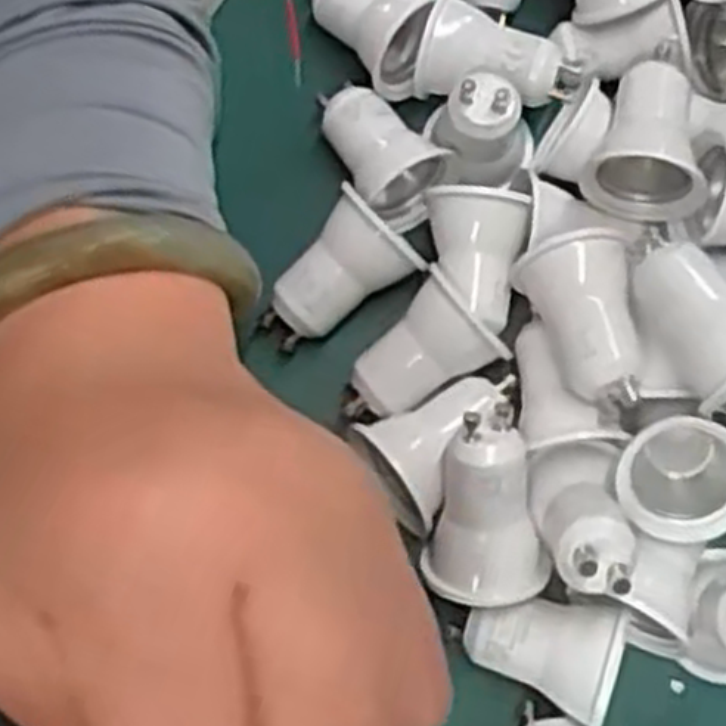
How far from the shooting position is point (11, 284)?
0.257 m

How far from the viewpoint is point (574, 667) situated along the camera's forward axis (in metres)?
0.297

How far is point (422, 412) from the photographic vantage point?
316mm

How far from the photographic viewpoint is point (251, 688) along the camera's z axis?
192mm

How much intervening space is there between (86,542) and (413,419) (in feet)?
0.442

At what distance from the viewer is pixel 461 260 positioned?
31.2cm

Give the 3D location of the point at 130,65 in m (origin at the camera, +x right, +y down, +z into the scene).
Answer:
(-0.059, -0.076, 0.285)

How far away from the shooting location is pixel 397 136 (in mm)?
323

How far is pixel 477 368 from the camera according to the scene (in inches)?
12.53

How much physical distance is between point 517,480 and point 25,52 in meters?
0.163

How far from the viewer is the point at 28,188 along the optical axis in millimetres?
263

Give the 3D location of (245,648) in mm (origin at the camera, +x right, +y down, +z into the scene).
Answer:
(-18, 45, 192)

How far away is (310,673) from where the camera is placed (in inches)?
7.60

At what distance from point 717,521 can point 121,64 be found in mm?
193

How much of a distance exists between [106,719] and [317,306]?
14.8 centimetres

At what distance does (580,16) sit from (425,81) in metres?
0.051

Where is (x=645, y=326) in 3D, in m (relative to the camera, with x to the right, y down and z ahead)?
(0.076, -0.010, 0.299)
